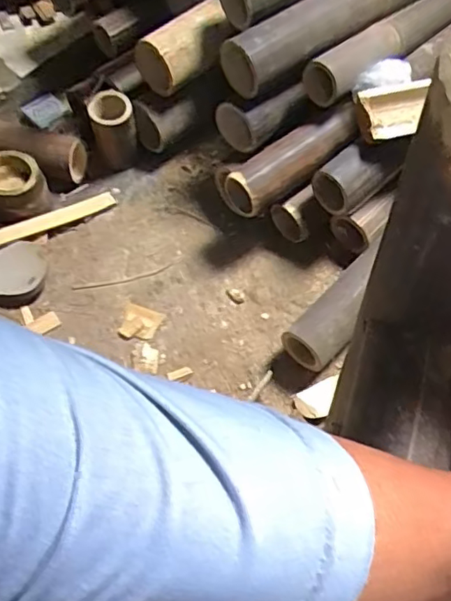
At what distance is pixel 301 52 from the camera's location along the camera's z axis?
2.343ft

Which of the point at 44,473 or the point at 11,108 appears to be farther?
the point at 11,108

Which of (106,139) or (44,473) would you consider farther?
(106,139)

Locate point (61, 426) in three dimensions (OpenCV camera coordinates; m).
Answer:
(-0.045, 0.036, 0.156)

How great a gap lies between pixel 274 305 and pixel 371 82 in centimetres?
29.3

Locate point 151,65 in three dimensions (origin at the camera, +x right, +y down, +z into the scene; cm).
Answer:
(-9.1, -29.5, 76.3)

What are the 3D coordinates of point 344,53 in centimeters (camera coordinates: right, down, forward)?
(15.3, -30.8, 72.8)

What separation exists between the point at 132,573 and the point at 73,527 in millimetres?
22

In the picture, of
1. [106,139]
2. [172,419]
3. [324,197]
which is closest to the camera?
[172,419]

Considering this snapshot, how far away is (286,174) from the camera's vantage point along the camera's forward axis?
69.2cm

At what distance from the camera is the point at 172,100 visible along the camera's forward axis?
792 millimetres

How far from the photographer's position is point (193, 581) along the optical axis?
0.512 ft

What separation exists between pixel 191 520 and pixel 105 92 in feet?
2.364

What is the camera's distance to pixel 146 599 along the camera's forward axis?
154mm

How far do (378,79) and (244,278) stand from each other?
0.291m

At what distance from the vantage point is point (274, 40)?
681mm

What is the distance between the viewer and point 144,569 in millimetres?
155

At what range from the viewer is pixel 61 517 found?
5.87 inches

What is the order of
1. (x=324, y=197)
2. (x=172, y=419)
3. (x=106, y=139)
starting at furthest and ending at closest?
(x=106, y=139) → (x=324, y=197) → (x=172, y=419)

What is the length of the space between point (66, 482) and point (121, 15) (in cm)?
79.4

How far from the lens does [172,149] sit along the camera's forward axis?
0.831 meters

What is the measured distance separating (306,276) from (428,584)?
58.7cm
